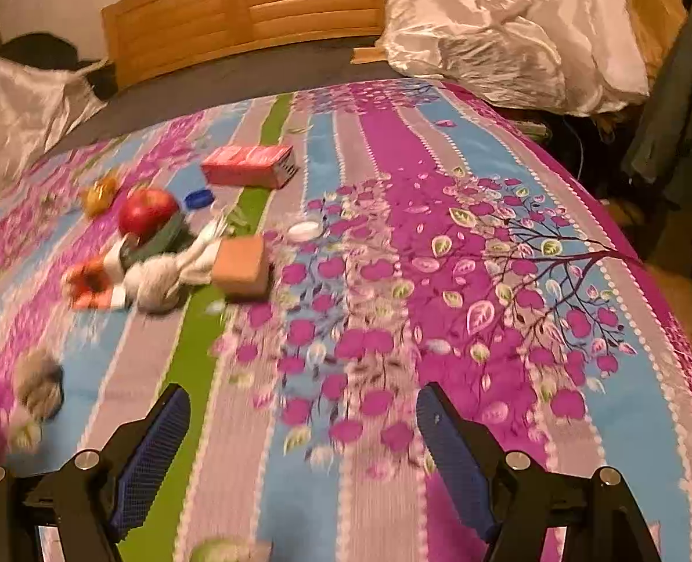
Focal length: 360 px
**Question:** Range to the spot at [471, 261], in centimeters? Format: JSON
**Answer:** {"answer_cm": 29.1}

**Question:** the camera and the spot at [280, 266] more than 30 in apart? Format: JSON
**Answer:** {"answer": false}

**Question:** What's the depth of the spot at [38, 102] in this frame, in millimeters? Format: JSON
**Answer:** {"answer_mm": 966}

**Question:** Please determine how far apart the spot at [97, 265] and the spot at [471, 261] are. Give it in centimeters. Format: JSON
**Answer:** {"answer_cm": 34.0}

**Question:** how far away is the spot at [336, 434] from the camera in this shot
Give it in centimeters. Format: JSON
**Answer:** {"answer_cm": 19.8}

